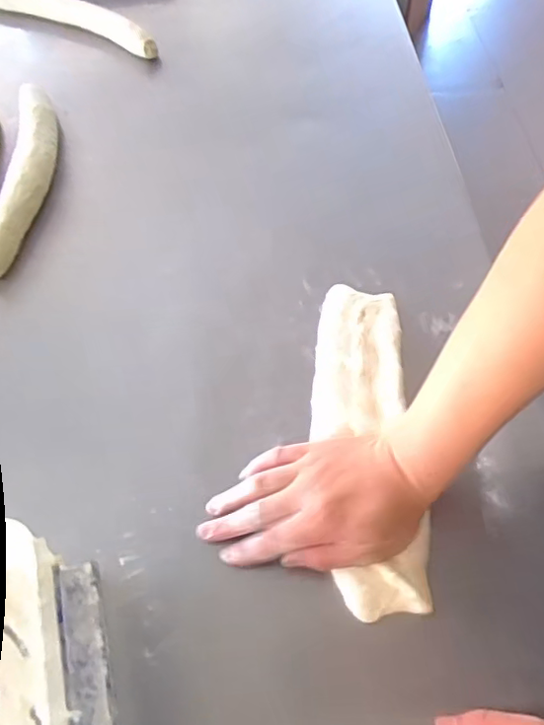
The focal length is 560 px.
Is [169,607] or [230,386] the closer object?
[169,607]

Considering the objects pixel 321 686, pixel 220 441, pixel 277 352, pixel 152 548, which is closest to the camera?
pixel 321 686

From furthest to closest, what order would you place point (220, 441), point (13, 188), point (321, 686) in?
point (13, 188) > point (220, 441) > point (321, 686)

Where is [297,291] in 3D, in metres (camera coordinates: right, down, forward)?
(0.029, -0.080, 0.632)

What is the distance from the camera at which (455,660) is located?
1.429 feet

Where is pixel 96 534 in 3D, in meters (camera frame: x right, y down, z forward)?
(-0.151, 0.148, 0.492)

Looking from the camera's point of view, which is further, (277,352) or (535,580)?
(277,352)

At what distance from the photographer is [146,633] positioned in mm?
450

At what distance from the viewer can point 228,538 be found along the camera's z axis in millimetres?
474

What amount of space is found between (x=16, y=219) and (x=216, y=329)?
0.948 ft

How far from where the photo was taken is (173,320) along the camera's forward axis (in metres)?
0.623

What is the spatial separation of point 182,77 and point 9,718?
797mm

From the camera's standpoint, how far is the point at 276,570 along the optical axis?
0.477m

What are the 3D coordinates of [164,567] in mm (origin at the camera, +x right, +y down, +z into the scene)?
(-90, 172, 476)

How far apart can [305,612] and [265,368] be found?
0.236m

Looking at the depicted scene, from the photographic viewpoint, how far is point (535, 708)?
0.414 meters

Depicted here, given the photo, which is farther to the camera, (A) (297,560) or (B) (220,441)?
(B) (220,441)

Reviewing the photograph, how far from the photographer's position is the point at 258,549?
18.14 inches

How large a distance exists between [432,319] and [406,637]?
31.2cm

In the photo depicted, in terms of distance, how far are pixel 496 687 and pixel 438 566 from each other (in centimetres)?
9.4

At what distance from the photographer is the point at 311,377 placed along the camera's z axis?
56.9cm

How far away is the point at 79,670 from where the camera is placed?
0.368 metres

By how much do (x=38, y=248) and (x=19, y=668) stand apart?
1.495 feet
